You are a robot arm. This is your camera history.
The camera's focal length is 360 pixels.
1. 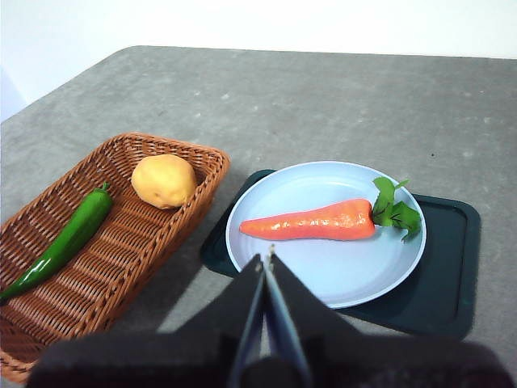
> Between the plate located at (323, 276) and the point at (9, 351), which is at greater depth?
the plate located at (323, 276)
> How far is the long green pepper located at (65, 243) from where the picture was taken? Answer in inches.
roughly 15.7 inches
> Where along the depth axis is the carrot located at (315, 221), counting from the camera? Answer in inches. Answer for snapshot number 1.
roughly 14.6 inches
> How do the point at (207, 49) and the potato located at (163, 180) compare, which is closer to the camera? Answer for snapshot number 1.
the potato located at (163, 180)
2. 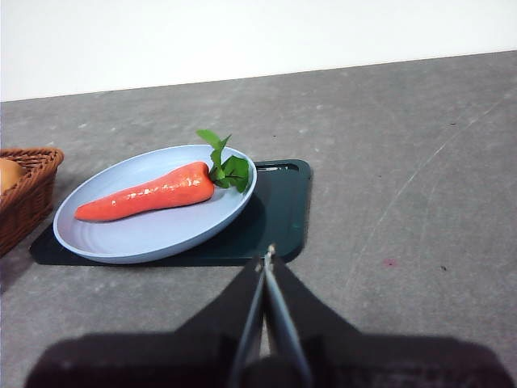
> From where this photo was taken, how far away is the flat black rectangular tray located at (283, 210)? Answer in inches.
roughly 14.1 inches
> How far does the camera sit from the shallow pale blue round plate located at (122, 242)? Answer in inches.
roughly 13.6 inches
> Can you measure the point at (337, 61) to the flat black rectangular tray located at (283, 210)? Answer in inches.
roughly 19.1 inches
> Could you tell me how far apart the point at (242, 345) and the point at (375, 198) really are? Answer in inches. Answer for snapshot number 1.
roughly 13.6 inches
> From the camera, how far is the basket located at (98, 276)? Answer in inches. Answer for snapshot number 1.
roughly 15.3 inches
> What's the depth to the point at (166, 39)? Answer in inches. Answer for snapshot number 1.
roughly 36.3 inches
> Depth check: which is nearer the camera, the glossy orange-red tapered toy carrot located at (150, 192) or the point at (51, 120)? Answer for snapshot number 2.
the glossy orange-red tapered toy carrot located at (150, 192)
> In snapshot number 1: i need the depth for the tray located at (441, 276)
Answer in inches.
roughly 13.4 inches
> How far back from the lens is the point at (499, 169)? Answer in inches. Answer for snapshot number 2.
roughly 14.4 inches
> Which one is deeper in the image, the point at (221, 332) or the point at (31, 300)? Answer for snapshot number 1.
the point at (31, 300)
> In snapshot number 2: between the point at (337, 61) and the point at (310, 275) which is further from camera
the point at (337, 61)
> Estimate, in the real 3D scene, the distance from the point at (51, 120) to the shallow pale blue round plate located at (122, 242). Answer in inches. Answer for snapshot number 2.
roughly 20.3 inches
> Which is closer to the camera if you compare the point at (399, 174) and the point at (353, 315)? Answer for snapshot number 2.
the point at (353, 315)
